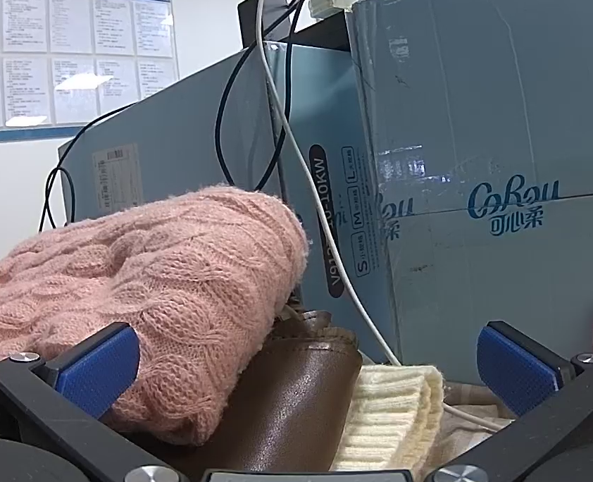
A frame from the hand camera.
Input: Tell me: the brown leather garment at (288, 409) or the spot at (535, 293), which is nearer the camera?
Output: The brown leather garment at (288, 409).
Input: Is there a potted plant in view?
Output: No, there is no potted plant in view.
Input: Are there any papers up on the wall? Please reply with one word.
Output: Yes
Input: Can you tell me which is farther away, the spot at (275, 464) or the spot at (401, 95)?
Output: The spot at (401, 95).
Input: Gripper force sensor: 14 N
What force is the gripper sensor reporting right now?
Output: The gripper force sensor is reporting 14 N.
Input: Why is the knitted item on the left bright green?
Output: The knitted item on the left is actually pink, not bright green.
